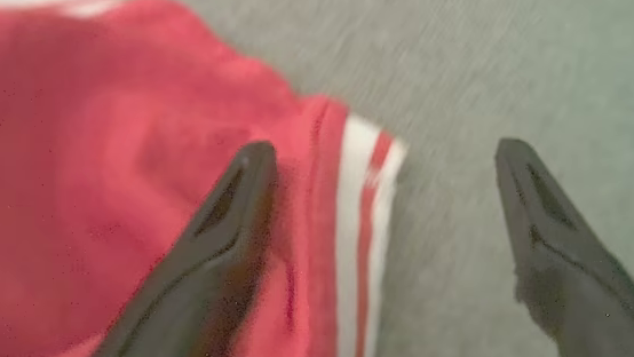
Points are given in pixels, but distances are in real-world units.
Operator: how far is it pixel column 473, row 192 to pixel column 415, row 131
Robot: The distance is about 21 millimeters.
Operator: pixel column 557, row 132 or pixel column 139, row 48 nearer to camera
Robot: Pixel column 139, row 48.
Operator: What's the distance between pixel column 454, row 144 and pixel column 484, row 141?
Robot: About 9 millimeters.
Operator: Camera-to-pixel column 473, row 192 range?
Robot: It's about 129 millimeters away.
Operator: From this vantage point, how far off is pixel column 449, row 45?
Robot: Estimated at 157 millimeters.
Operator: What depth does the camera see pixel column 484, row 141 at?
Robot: That's 138 millimeters.
